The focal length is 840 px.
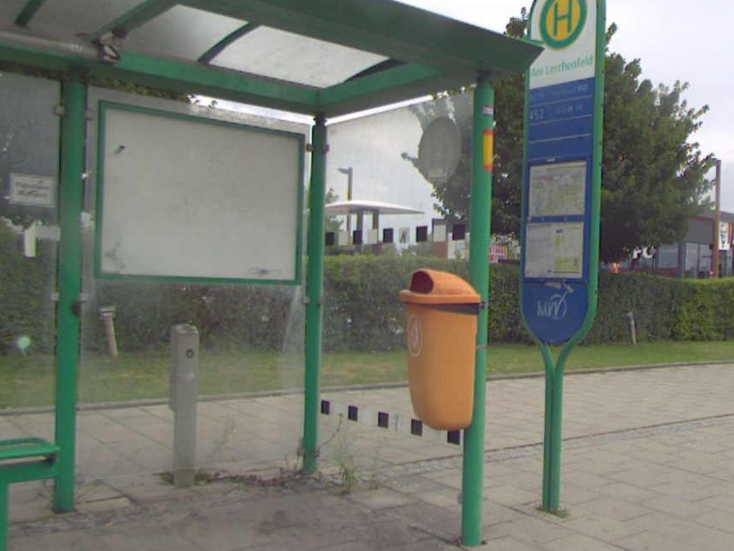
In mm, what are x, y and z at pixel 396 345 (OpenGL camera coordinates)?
(508, -1097, -13762)

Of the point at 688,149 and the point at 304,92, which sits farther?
the point at 688,149

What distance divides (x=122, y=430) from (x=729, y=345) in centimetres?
1283

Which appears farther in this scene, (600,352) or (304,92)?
(600,352)

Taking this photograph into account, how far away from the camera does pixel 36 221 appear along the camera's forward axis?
14.4 feet

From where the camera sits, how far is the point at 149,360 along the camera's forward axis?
10.2 metres

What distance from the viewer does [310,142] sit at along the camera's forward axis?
5.30m

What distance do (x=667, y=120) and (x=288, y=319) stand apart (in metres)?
8.38

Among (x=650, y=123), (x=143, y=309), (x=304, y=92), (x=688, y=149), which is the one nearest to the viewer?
(x=304, y=92)

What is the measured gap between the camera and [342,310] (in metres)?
13.5

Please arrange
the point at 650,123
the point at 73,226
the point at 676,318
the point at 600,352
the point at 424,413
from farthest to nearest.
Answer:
the point at 676,318
the point at 650,123
the point at 600,352
the point at 424,413
the point at 73,226

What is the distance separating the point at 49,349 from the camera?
1062cm

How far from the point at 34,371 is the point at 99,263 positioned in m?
4.71

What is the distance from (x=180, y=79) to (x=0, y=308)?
6513 mm

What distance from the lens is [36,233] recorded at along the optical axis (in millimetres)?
4406

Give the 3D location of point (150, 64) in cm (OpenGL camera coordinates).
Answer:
(-113, 108, -461)

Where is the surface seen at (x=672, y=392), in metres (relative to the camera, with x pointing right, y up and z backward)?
(3.50, -1.28, -9.38)

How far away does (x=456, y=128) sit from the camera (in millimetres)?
4511

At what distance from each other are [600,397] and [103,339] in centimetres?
614

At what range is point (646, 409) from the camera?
8099 millimetres

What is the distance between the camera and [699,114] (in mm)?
15751

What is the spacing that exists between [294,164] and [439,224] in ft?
4.09

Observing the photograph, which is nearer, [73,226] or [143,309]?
[73,226]
